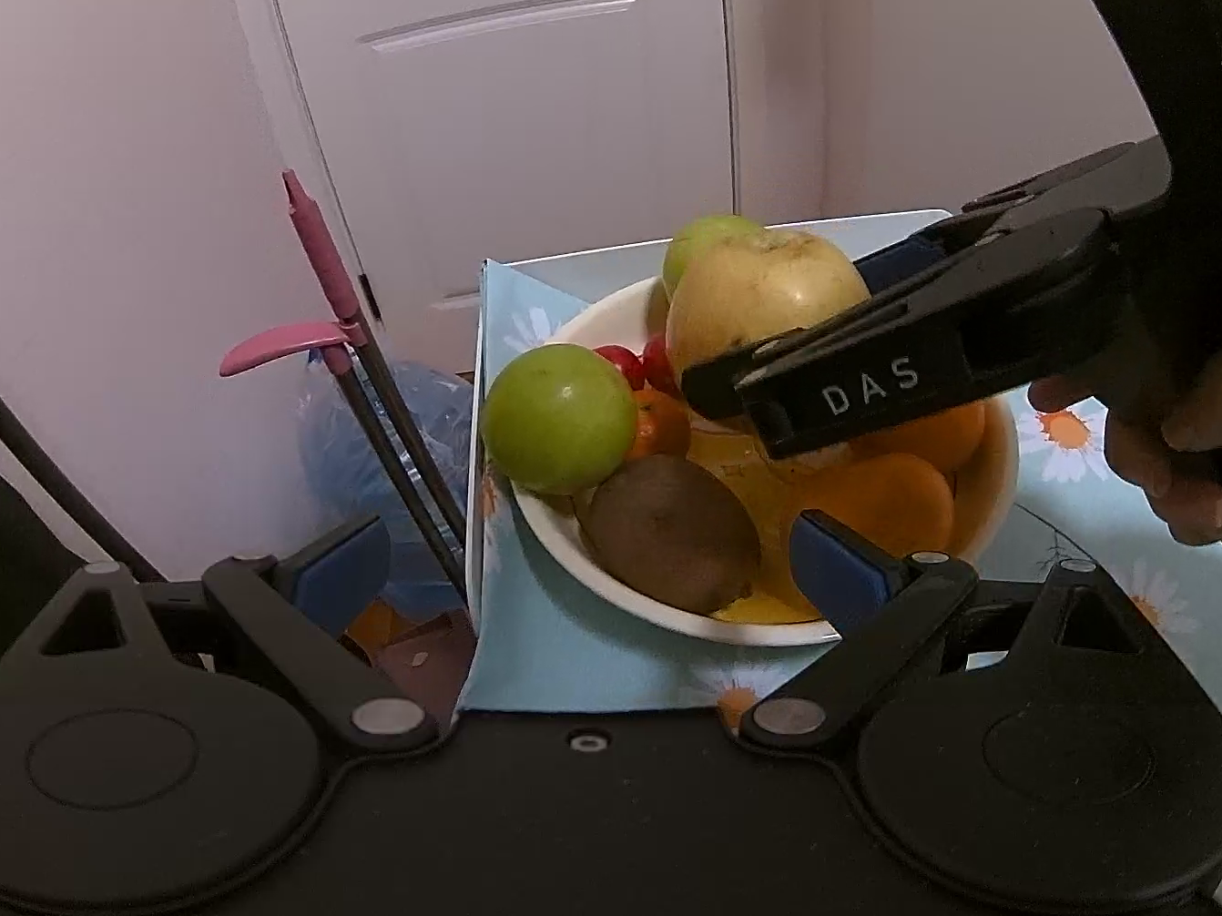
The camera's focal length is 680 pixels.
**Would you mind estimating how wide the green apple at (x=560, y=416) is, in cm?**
Roughly 5 centimeters

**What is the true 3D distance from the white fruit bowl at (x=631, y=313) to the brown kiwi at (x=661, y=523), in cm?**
Roughly 13 centimeters

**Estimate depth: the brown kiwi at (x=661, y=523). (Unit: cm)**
Roughly 21 centimeters

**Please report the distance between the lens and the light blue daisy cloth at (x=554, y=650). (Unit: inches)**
Roughly 9 inches

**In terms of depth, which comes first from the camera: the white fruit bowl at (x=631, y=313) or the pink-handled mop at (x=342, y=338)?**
The white fruit bowl

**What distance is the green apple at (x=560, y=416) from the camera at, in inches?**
Roughly 9 inches

